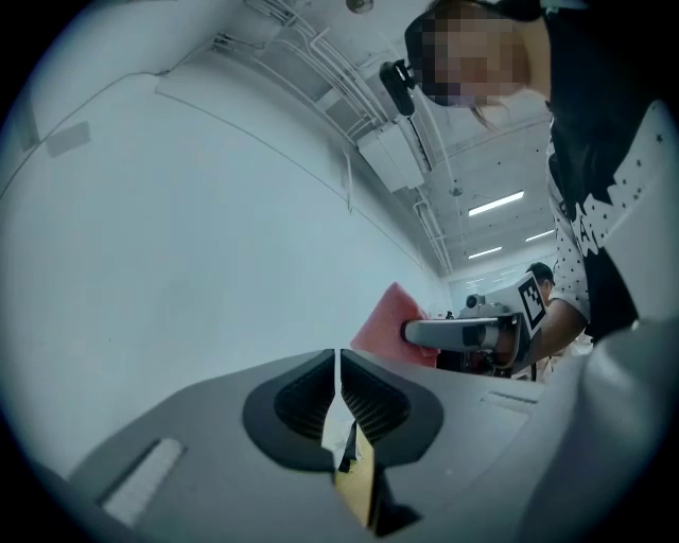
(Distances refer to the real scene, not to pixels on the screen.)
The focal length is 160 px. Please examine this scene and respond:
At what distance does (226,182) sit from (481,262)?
20.666ft

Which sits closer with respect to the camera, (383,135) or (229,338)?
(229,338)

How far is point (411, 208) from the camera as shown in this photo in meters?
2.940

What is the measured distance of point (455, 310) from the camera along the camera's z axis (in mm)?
4463

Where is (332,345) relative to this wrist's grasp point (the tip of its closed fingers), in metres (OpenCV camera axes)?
(-0.049, 0.354, 0.693)

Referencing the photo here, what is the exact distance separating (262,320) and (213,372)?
255 millimetres

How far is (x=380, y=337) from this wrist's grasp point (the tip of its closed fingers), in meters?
0.069

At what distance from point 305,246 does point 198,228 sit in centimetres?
50.5

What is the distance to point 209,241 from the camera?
487 millimetres

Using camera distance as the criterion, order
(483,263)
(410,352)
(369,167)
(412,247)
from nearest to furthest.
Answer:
(410,352) → (369,167) → (412,247) → (483,263)

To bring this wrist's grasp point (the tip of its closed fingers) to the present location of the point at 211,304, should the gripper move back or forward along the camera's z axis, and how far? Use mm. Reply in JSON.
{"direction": "forward", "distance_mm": 337}

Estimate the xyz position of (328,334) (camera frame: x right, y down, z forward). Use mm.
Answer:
(-62, 345, 801)

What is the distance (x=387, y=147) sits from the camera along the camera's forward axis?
146.8 cm

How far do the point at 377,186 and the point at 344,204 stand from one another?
130.3 cm

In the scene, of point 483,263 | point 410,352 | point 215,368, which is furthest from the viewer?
point 483,263

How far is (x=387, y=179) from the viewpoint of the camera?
1.862 meters

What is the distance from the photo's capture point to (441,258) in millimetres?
3767

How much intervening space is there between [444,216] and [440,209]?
295 mm

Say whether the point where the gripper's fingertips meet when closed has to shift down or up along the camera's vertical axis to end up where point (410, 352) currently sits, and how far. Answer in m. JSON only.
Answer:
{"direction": "down", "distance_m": 0.039}

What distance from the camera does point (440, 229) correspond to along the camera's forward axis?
2.803 metres

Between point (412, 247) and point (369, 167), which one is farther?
point (412, 247)

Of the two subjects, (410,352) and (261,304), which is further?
(261,304)

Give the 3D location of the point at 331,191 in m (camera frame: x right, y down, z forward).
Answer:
(-0.070, -0.622, 1.206)

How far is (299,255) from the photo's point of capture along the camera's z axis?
2.643ft

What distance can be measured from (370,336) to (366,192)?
6.348ft

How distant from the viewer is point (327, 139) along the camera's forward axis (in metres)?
1.441

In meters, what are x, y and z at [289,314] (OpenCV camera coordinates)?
(-0.224, 0.200, 0.669)
